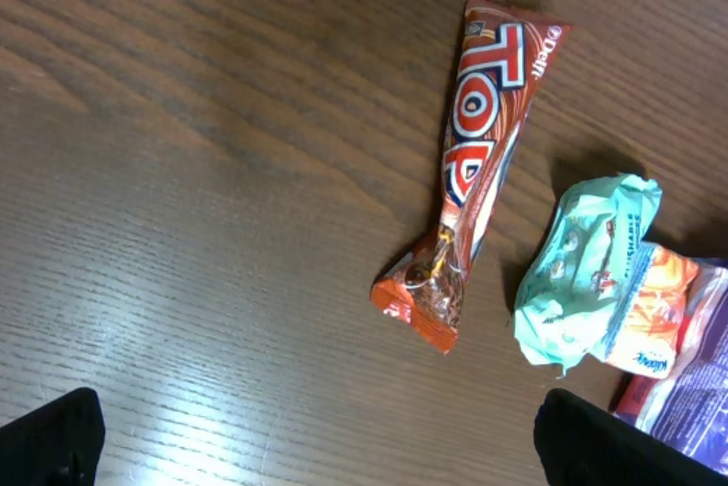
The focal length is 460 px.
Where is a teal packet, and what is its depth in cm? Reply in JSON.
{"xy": [574, 286], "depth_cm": 24.2}
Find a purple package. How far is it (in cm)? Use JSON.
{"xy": [696, 408], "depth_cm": 26.9}
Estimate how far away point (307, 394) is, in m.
0.265
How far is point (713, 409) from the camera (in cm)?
26.4
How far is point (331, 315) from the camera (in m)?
0.258
